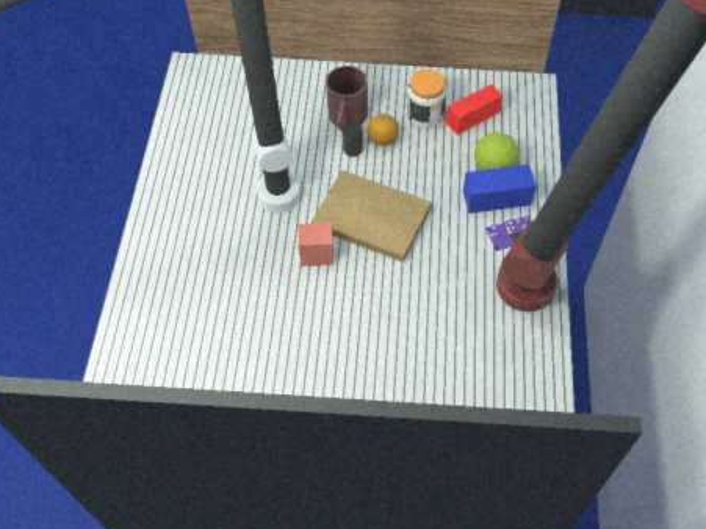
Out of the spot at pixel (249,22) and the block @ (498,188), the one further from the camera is the block @ (498,188).
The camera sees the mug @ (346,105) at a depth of 1.59 m.
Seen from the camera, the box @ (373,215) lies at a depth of 1.52 m.
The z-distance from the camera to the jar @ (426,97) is 1.58 m.
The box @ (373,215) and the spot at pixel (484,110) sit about 0.32 m from each other.
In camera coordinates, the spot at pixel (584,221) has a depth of 2.55 m.
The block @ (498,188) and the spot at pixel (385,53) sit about 0.60 m from each other.
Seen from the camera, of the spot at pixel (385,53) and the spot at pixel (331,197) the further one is the spot at pixel (385,53).
